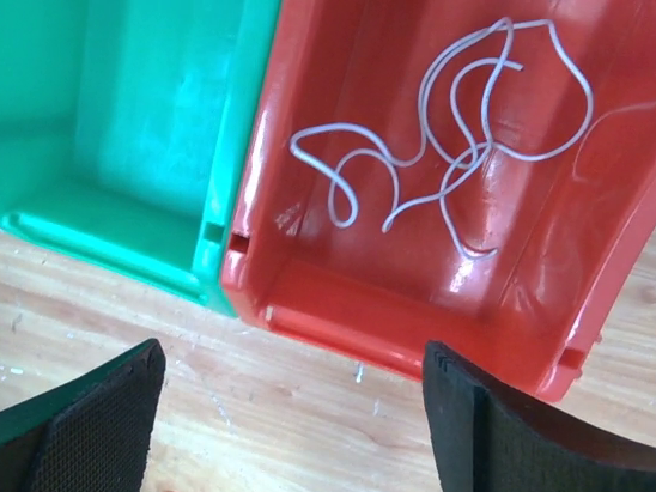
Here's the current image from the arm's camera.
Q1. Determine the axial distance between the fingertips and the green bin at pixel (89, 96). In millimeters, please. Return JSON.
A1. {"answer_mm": 144}

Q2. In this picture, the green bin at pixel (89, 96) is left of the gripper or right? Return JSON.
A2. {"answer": "left"}

